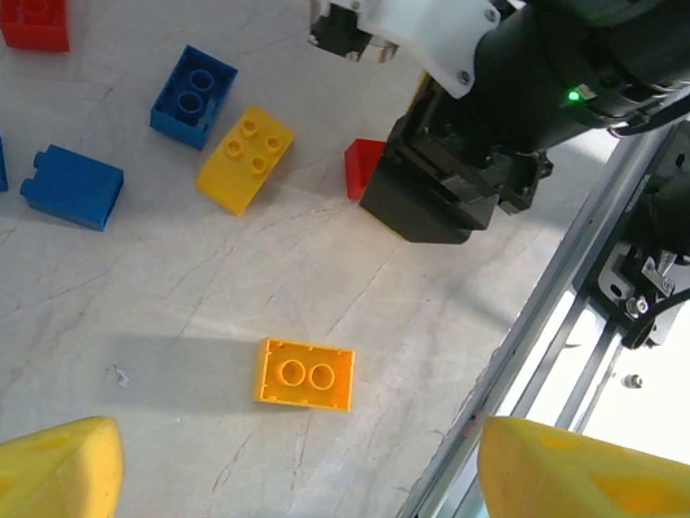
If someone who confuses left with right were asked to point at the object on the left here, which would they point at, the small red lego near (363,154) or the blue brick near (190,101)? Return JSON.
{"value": "the small red lego"}

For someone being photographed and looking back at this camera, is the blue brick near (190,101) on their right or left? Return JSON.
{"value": "right"}

